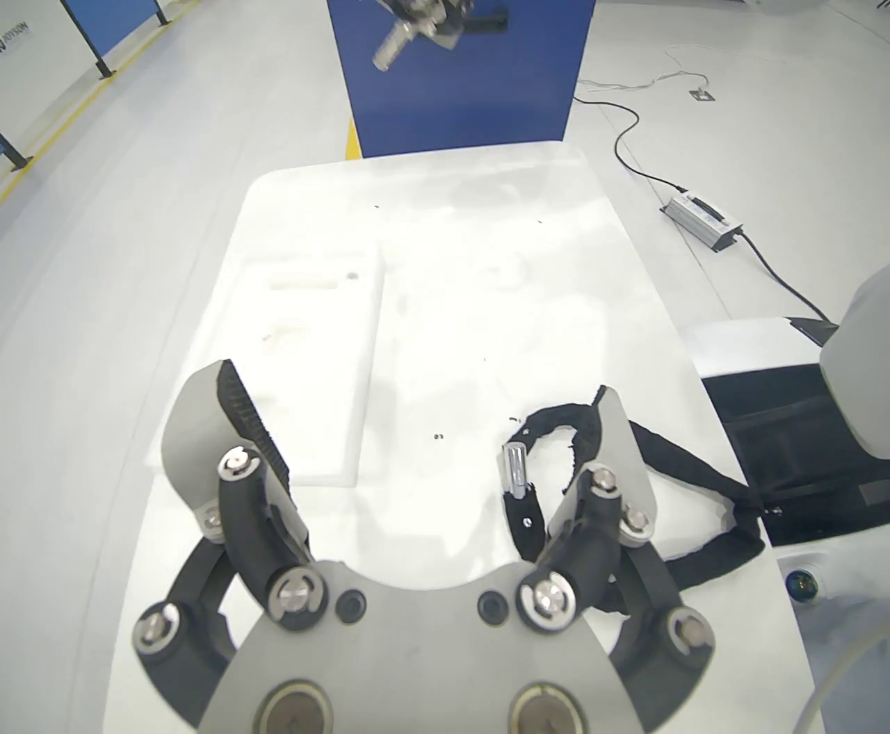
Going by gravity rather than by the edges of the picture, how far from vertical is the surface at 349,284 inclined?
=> Around 80 deg.
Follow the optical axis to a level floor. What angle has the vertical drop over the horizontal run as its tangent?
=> Around 61 deg.
